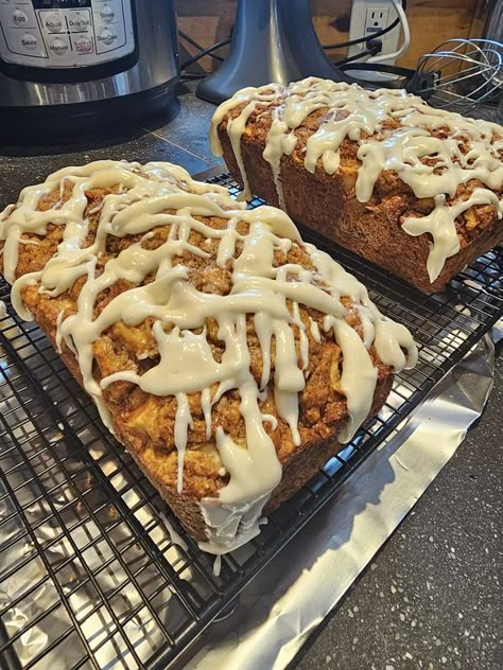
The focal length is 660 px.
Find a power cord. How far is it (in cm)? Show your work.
Position in the image: (204, 53)
Edge pixels: (180, 68), (229, 38)
Size in the image = √((229 - 180)² + (68 - 38)²) = 57 px
Actual size ≈ 7.5 cm
Distance = focal length × actual size / size in the image = 660 × 7.5 / 57 = 86.8 cm
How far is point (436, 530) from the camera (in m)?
0.442
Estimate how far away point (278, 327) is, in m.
0.422
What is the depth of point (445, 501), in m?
0.452
